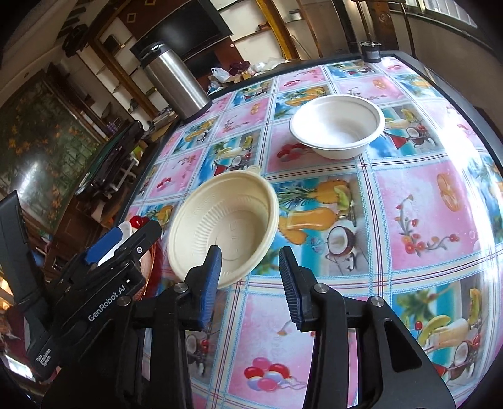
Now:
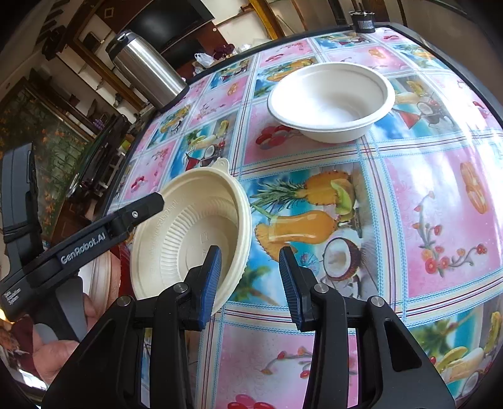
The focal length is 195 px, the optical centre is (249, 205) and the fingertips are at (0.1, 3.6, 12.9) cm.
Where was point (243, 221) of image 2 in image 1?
[273, 212]
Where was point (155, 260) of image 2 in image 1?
[189, 242]
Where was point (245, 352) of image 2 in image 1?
[265, 317]
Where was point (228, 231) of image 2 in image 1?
[254, 222]
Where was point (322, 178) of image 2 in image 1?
[328, 185]
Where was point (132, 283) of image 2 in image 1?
[169, 259]
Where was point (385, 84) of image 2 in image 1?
[379, 114]
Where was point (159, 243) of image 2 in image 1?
[192, 230]
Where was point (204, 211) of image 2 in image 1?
[233, 207]
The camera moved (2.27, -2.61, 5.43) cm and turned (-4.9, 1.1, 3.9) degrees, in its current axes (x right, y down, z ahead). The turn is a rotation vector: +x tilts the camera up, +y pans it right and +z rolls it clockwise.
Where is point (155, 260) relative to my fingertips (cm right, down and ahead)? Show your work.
In image 1: (189, 242)
Lens distortion: too large to triangulate
Estimated depth ~ 19.1 cm
Right of the camera ~ -10.3 cm
Down from the camera ~ 6.0 cm
Offset = (right, down, depth) - fingertips = (-10.3, 6.0, 19.1) - (0.1, 3.6, 12.9) = (-10.4, 2.4, 6.2) cm
Would the fingertips close on that exact spot? no
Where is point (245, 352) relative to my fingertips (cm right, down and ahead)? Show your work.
In image 1: (265, 317)
Lens distortion: too large to triangulate
Estimated depth ~ 12.7 cm
Right of the camera ~ -0.3 cm
Down from the camera ~ 12.1 cm
Offset = (right, down, depth) - fingertips = (-0.3, 12.1, 12.7) - (0.1, 3.6, 12.9) = (-0.4, 8.5, -0.2) cm
Would the fingertips close on that exact spot? no
